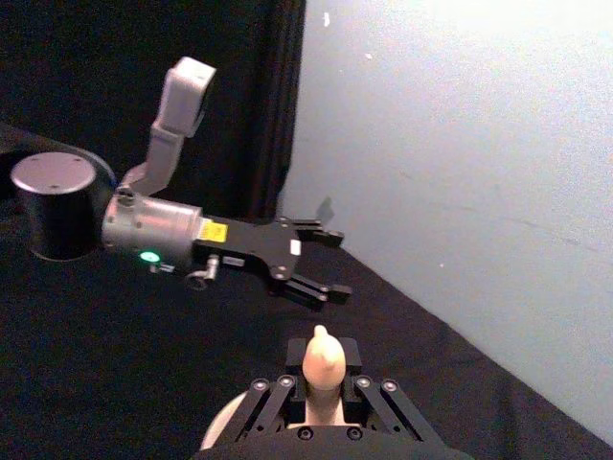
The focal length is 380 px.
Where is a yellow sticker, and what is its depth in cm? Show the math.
Location: (212, 230)
Opposite edges: (200, 229), (226, 233)
Span in pixels = sqrt((226 - 200)^2 + (233 - 229)^2) = 26 px
True span ≈ 2.3 cm
Depth = focal length * true span / span in pixels = 380 * 2.3 / 26 = 33.6 cm
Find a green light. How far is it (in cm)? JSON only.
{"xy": [147, 256], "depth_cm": 33.5}
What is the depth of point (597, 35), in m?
0.384
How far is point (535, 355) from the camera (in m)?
0.440
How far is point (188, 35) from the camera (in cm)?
82.5
